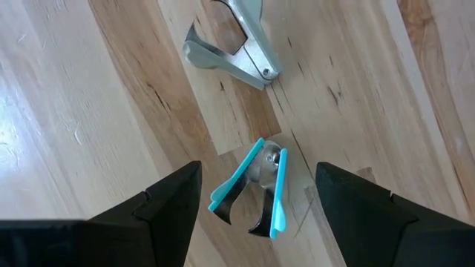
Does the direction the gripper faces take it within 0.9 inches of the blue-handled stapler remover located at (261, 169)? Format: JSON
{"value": true}
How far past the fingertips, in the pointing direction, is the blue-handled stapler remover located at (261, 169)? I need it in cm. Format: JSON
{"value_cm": 3.1}
